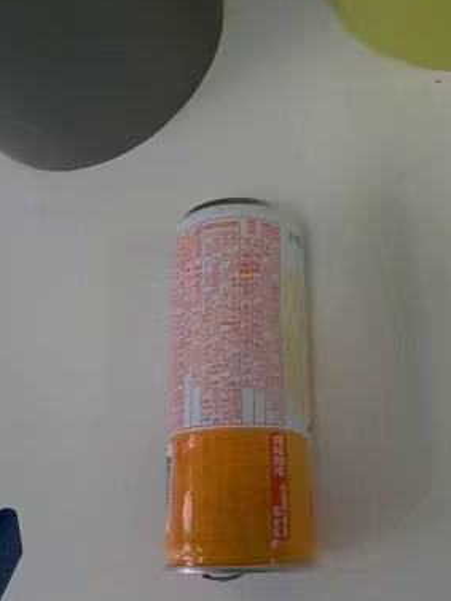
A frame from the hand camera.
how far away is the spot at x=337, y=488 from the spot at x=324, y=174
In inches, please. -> 5.4 in
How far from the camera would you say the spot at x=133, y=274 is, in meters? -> 0.303 m
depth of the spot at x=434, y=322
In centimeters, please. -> 24.2 cm
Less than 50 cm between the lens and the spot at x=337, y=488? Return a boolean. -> true
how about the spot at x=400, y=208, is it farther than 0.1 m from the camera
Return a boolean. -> true
